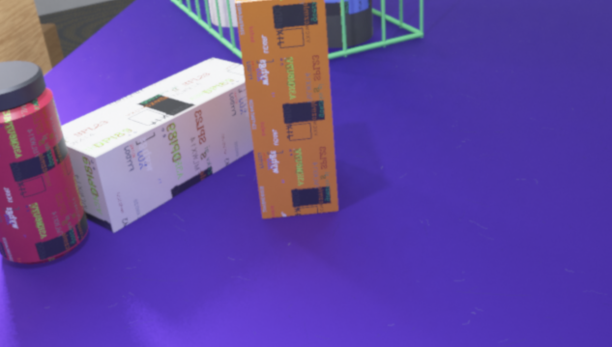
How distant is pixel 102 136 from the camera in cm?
55.1

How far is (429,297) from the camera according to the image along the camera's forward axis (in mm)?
463

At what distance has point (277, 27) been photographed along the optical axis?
48.4 cm

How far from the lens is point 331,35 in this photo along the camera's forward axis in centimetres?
86.8

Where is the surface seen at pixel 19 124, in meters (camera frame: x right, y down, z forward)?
(-0.188, -0.032, 0.474)

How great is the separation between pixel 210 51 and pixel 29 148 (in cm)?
44.2

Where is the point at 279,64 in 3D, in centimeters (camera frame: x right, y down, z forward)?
(-1.8, -7.5, 49.7)

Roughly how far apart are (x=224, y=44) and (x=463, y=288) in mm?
547

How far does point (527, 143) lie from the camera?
63.0cm

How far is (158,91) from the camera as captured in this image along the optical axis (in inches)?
24.46

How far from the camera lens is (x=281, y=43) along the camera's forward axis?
489 mm

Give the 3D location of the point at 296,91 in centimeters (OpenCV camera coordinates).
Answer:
(-0.7, -5.8, 50.7)

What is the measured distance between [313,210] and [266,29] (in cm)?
14.8

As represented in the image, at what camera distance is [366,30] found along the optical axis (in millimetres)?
882

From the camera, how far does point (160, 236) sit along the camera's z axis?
0.548m

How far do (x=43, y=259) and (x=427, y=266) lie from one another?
27.4 centimetres
